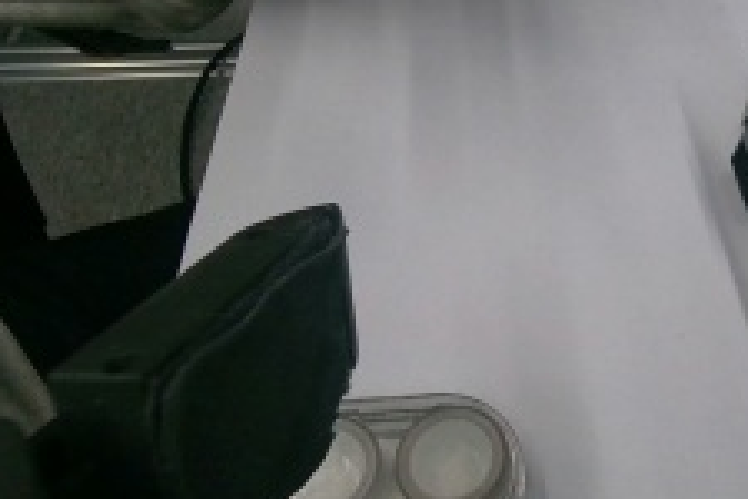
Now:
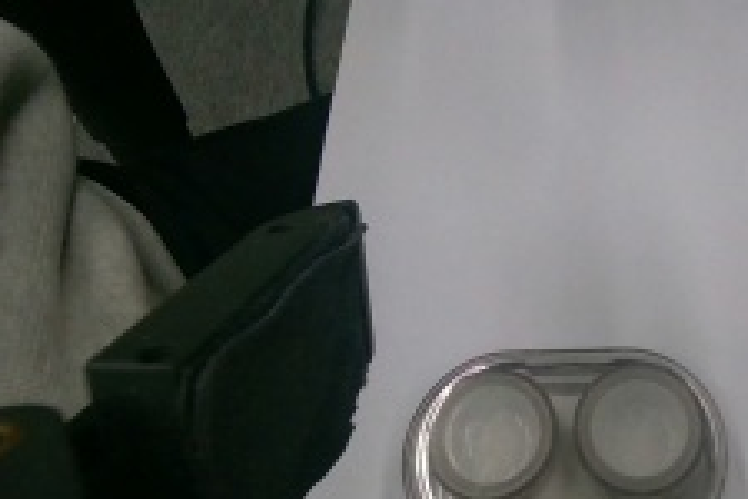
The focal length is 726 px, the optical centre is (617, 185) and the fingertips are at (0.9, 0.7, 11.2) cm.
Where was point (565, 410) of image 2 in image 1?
[388, 448]
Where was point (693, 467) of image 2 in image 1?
[493, 489]
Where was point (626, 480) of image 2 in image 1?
out of view
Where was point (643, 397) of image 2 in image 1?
[456, 434]
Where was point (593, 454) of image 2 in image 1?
[410, 483]
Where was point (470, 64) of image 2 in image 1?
[328, 162]
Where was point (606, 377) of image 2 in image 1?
[425, 419]
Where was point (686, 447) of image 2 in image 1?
[489, 473]
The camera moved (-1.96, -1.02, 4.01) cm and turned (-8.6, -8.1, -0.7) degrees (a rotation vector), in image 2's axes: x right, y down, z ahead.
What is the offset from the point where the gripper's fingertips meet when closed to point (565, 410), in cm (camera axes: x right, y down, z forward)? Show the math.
Same point in image 1: (388, 448)
Lens distortion: small
With the camera's turn undone = (388, 448) rotated by (8.6, 8.1, 0.7) degrees = (501, 322)
Disparity in y = 322 - 410 = -88 px
Pixels from centre = 322 - 185 = 137 px
Depth = (focal length * move down - pixels from centre * move ahead) / disparity = (726 * (-1.02) - 137 * 4.01) / (-88) = (-740.52 - 549.37) / (-88) = -1289.89 / (-88) = 14.7 cm
Right of the camera = (x - centre x) * depth / focal length = (565 - 617) * 14.7 / 726 = -1.1 cm
Down from the camera = (y - centre y) * depth / focal length = (410 - 185) * 14.7 / 726 = 4.6 cm
From the fingertips = (right, down, depth) - fingertips = (-1.1, 4.6, 14.7) - (0.9, 0.7, 11.2) = (-2.0, 3.9, 3.5) cm
Between the fingers? no
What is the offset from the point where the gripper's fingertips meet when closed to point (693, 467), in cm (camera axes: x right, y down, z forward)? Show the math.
Same point in image 1: (493, 489)
Lens distortion: small
With the camera's turn undone = (493, 489) rotated by (8.6, 8.1, 0.7) degrees = (598, 364)
Disparity in y = 364 - 467 = -103 px
Pixels from centre = 364 - 185 = 179 px
Depth = (focal length * move down - pixels from centre * move ahead) / disparity = (726 * (-1.02) - 179 * 4.01) / (-103) = (-740.52 - 717.79) / (-103) = -1458.31 / (-103) = 14.2 cm
Right of the camera = (x - centre x) * depth / focal length = (693 - 617) * 14.2 / 726 = 1.5 cm
Down from the camera = (y - centre y) * depth / focal length = (467 - 185) * 14.2 / 726 = 5.5 cm
From the fingertips = (right, down, depth) - fingertips = (1.5, 5.5, 14.2) - (0.9, 0.7, 11.2) = (0.6, 4.8, 3.0) cm
Between the fingers? no
